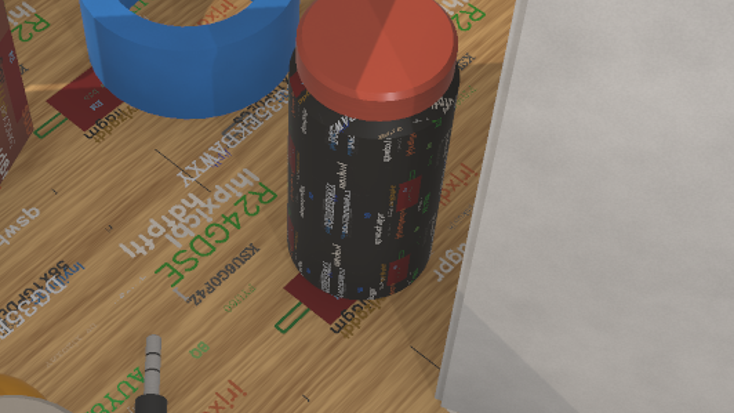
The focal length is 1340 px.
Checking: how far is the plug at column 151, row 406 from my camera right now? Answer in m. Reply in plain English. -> 0.533m, roughly.
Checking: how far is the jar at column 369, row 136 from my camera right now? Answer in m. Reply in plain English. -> 0.486m, roughly.
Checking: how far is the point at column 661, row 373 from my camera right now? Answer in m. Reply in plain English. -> 0.483m, roughly.
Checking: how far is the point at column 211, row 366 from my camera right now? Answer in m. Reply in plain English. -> 0.560m, roughly.
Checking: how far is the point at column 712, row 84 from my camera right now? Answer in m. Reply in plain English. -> 0.366m, roughly.
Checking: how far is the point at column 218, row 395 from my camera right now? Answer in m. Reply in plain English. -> 0.552m, roughly.
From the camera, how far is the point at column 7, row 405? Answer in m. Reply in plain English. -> It's roughly 0.406m from the lens.
